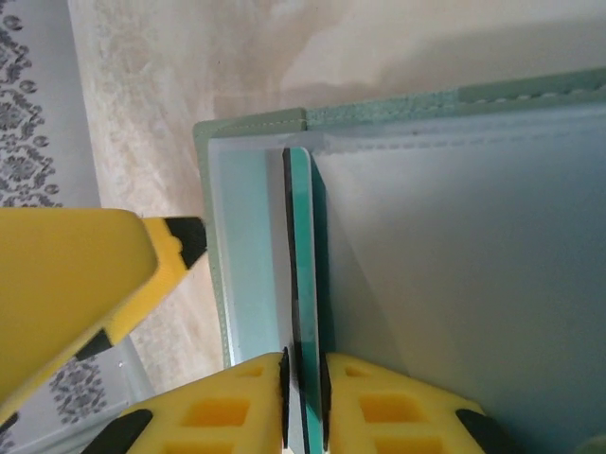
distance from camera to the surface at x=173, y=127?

17.9 centimeters.

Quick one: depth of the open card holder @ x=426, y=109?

6.9 centimeters.

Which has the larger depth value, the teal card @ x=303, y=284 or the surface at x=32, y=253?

The teal card @ x=303, y=284.

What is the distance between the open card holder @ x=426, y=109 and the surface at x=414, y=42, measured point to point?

1.3 centimeters.

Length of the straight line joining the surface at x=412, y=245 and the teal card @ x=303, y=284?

3.2 centimeters.

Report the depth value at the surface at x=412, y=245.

7.5 centimeters.

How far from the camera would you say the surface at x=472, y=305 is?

6.7 centimeters.

